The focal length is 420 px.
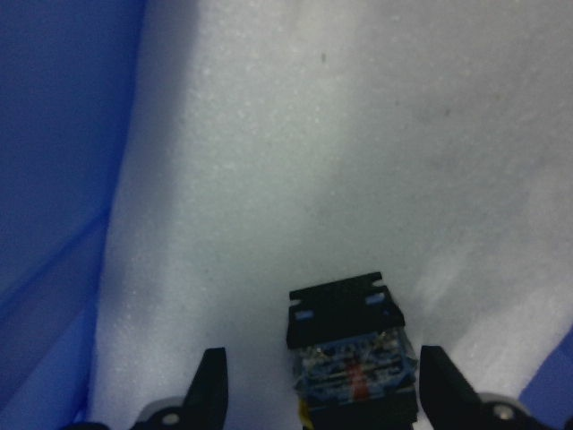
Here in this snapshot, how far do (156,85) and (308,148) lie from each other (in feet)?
0.16

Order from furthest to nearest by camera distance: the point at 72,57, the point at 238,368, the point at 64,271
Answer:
the point at 238,368 > the point at 64,271 > the point at 72,57

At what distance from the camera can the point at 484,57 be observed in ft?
0.39

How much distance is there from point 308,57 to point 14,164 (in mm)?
78

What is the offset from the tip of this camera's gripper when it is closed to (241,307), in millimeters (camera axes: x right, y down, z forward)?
(-29, -25, -12)

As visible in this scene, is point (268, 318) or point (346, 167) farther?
point (268, 318)

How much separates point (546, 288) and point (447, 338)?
0.04m

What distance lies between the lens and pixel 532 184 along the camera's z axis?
0.13 meters

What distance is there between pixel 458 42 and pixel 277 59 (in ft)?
0.17

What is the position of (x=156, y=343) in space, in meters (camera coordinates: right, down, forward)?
(-0.049, 0.047, 0.153)

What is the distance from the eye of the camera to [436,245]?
0.461ft

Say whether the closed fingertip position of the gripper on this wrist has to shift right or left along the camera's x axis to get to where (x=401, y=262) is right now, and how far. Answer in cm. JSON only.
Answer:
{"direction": "right", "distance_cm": 2.6}

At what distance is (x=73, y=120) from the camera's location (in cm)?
9.6

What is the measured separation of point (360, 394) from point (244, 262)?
5.5cm

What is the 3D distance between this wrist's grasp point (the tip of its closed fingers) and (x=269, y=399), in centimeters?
2.6

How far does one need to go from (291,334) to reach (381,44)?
0.287 feet

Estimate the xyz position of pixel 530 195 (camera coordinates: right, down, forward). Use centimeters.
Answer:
(7.8, -0.7, 13.4)

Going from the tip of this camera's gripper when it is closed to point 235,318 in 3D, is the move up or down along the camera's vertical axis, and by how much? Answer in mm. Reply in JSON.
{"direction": "up", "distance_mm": 21}

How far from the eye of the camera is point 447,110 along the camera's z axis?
0.12 m

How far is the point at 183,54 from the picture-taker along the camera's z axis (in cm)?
11.7

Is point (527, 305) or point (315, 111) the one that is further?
point (527, 305)

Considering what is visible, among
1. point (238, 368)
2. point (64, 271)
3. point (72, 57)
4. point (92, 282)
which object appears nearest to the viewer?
point (72, 57)

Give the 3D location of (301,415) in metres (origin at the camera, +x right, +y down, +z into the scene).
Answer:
(0.004, 0.064, 0.134)

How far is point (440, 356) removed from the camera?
0.14 metres

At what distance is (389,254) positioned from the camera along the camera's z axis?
0.14 m

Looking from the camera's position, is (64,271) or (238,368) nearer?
(64,271)

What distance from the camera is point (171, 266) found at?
14.1cm
